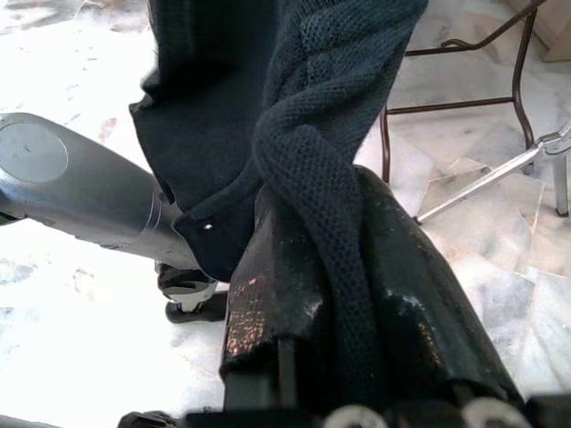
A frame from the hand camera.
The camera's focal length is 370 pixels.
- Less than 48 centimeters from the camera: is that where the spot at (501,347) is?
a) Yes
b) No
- b
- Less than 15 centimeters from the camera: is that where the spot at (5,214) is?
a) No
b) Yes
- a
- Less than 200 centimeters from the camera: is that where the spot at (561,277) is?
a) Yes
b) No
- a
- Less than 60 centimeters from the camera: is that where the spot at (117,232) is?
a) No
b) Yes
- b
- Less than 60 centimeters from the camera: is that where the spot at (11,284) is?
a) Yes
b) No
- b
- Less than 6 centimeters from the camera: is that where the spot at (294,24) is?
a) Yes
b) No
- b
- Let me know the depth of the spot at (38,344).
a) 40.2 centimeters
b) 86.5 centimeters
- b
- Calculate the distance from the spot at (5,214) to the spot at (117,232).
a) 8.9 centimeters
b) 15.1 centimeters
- a
